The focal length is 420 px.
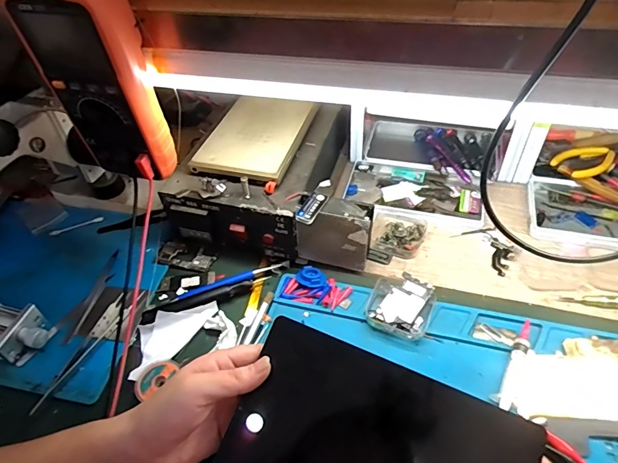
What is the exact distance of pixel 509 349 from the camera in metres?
0.41

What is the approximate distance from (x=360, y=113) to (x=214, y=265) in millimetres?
282

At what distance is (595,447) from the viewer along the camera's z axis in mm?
357

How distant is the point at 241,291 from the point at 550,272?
349 millimetres

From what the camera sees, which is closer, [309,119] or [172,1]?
[172,1]

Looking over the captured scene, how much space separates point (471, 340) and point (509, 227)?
182mm

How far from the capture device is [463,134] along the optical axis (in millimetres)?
665

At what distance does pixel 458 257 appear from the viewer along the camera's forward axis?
50.9 cm

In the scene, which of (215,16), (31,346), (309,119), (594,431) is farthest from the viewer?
(309,119)

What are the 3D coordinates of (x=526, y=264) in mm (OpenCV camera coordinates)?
(248, 38, 494)

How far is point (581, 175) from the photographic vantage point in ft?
1.77

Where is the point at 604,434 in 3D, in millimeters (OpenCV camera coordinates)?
(244, 169, 363)

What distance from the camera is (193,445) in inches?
12.82

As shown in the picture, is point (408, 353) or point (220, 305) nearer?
point (408, 353)

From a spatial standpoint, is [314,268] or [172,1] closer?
[172,1]

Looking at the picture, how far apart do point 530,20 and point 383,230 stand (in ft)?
1.00

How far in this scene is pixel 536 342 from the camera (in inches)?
16.51

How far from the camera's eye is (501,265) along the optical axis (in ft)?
1.63

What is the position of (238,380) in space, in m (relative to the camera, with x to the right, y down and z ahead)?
(-0.054, 0.114, 0.318)

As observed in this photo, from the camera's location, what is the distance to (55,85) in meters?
0.35

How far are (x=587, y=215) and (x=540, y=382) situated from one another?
0.25 meters

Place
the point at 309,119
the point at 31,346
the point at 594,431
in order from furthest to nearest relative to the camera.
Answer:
the point at 309,119
the point at 31,346
the point at 594,431

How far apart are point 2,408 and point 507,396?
47.4cm
